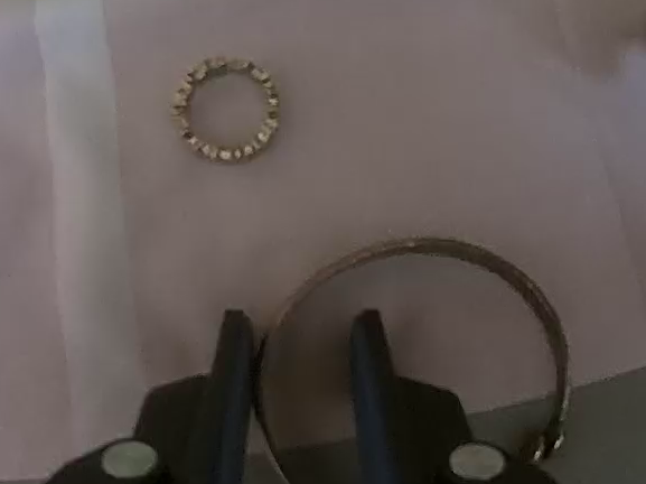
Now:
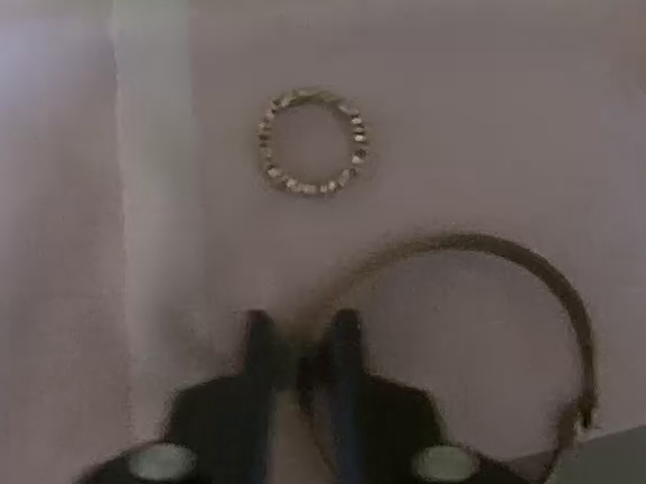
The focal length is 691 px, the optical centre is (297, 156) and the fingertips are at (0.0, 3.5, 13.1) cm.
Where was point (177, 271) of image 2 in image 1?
[104, 242]
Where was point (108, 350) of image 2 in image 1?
[44, 323]
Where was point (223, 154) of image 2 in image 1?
[143, 128]
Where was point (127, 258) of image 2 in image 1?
[57, 234]
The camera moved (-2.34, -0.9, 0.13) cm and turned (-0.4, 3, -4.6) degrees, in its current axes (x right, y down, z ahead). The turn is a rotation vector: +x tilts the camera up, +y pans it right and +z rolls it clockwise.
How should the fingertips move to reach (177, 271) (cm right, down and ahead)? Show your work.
In image 1: (104, 242)
Lens distortion: small
Without the rotation = (104, 242) rotated by (0.4, -3, 4.6) degrees = (58, 221)
Shift in x = 58 − 177 = -119 px
Pixels from centre = 58 − 297 = -239 px
Depth = (focal length × move right − pixels from centre × move ahead) / shift = (691 × (-2.34) − (-239) × 0.13) / (-119) = (-1616.94 − (-31.07)) / (-119) = -1585.87 / (-119) = 13.3 cm
Right of the camera = (x − centre x) × depth / focal length = (177 − 297) × 13.3 / 691 = -2.3 cm
Down from the camera = (y − centre y) × depth / focal length = (271 − 156) × 13.3 / 691 = 2.2 cm
Offset = (right, down, depth) − fingertips = (-2.3, 2.2, 13.3) − (0.0, 3.5, 13.1) = (-2.3, -1.3, 0.2) cm
Between the fingers? maybe
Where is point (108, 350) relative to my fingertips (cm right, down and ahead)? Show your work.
In image 1: (44, 323)
Lens distortion: too large to triangulate
Estimated depth ≈ 12.3 cm
Right of the camera ≈ -3.6 cm
Down from the camera ≈ 3.6 cm
Offset = (right, down, depth) − fingertips = (-3.6, 3.6, 12.3) − (0.0, 3.5, 13.1) = (-3.6, 0.1, -0.8) cm
Between the fingers? maybe
